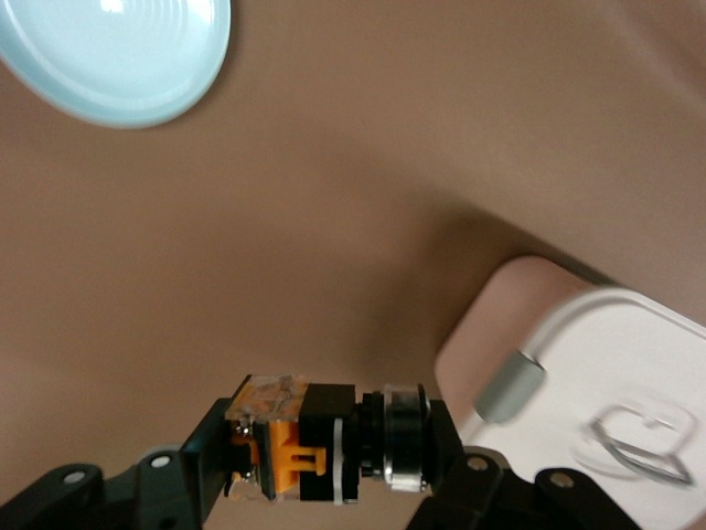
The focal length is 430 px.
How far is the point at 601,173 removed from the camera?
0.448 metres

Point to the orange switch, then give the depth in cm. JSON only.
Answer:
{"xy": [320, 440], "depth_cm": 12.7}

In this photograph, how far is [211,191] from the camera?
0.403 metres

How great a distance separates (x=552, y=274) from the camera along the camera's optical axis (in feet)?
1.337

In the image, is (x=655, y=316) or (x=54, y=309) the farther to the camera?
(x=54, y=309)

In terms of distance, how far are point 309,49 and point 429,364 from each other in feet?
1.206

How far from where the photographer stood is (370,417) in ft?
0.444

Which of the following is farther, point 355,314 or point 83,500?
point 355,314

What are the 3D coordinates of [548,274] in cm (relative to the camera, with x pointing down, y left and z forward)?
(0.5, -18.4, 40.8)

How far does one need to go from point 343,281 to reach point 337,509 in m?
0.361

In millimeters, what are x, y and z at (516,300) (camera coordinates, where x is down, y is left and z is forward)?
(29, -151, 403)

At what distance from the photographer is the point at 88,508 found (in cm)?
10.0

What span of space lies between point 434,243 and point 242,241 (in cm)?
19.9

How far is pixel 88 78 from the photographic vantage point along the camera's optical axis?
347 mm

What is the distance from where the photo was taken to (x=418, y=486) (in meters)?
0.132

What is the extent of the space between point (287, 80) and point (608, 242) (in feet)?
1.274

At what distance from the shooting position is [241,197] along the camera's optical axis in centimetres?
40.9

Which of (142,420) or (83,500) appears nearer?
(83,500)
